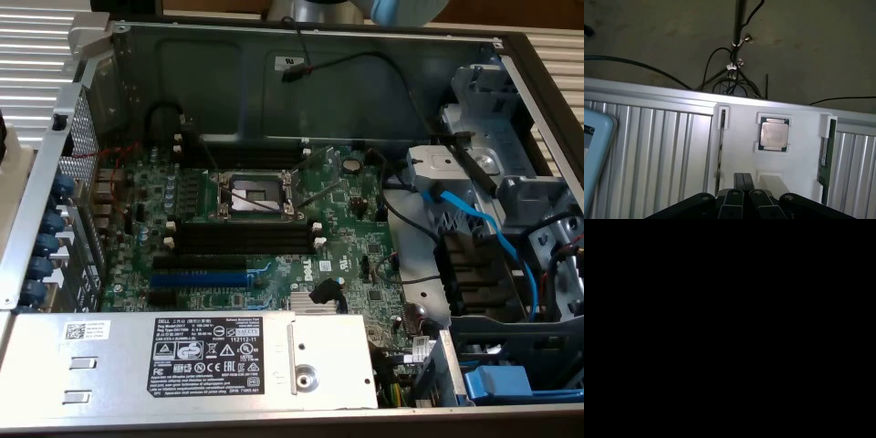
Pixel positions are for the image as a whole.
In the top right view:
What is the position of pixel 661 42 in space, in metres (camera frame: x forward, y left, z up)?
(1.150, 0.440, 0.448)

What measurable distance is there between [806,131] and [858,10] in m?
1.34

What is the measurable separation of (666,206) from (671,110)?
0.533ft

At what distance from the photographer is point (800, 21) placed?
1165mm

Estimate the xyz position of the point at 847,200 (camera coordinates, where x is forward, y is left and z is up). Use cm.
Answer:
(31.0, -20.6, -15.4)

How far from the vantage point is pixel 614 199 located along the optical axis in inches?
11.79

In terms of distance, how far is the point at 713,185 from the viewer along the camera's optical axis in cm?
29.1

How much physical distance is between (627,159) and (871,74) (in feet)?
4.76

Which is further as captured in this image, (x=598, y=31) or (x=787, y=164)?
(x=598, y=31)

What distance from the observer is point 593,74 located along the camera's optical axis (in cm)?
114.3

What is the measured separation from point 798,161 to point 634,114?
0.28 meters

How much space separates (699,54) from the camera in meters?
1.15

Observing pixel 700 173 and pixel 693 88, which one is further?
pixel 693 88

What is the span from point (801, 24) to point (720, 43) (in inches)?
21.33

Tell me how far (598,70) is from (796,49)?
128.7cm

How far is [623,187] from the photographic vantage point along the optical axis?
0.983 ft

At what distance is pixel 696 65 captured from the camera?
114.7 centimetres

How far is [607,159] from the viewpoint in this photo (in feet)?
0.98

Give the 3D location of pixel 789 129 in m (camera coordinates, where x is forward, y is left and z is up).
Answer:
(0.294, -0.099, -0.029)

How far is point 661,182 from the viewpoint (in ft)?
0.99

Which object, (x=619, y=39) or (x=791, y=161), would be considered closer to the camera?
(x=791, y=161)
